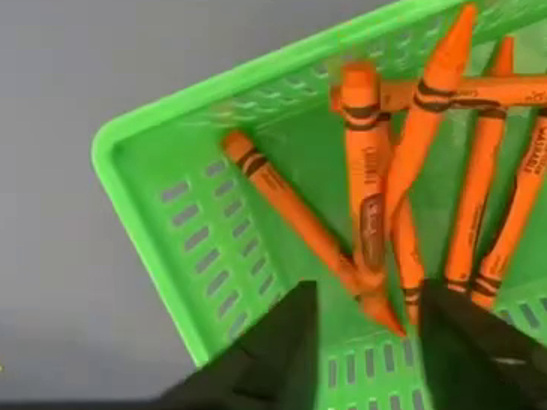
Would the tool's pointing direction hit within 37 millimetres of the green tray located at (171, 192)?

Nope.

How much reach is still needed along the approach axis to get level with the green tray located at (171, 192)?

0.029 metres more.

